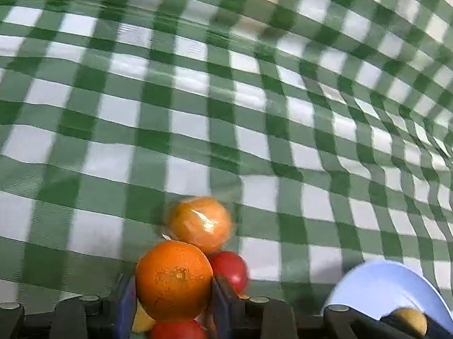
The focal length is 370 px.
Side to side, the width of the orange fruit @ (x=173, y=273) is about 28 mm.
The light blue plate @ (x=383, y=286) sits 270 mm from the camera.
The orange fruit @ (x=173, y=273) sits 127 mm from the camera.
